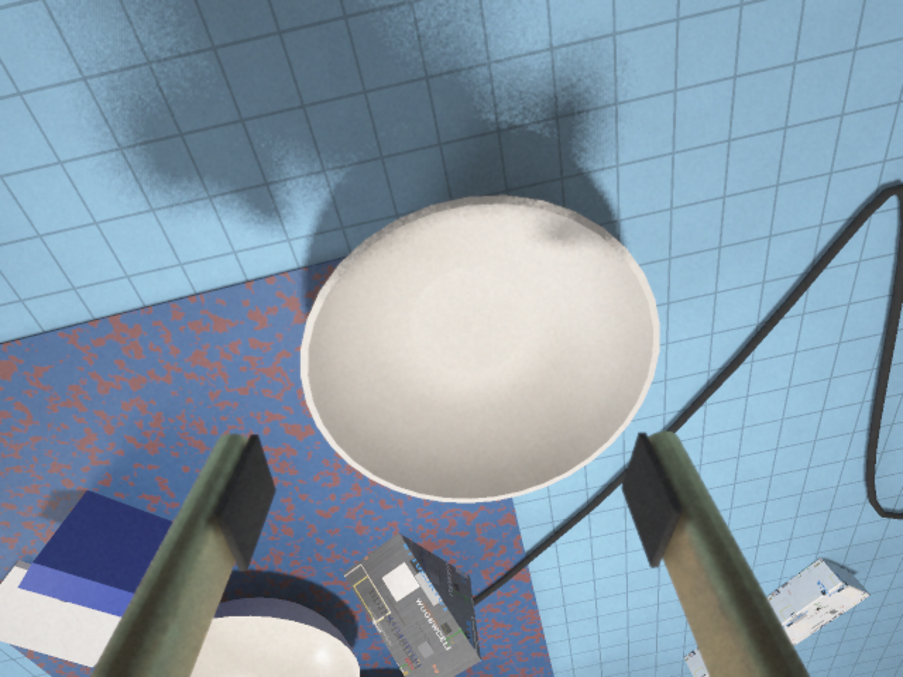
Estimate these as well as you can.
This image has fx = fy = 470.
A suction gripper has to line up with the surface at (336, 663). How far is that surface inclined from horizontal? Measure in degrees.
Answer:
45
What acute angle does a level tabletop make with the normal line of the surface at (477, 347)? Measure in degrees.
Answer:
90
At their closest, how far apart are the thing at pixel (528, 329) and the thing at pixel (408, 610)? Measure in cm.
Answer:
11
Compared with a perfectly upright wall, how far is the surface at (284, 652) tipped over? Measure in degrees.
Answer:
88
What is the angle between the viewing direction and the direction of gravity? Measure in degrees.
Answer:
30
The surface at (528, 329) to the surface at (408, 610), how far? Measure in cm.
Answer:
23
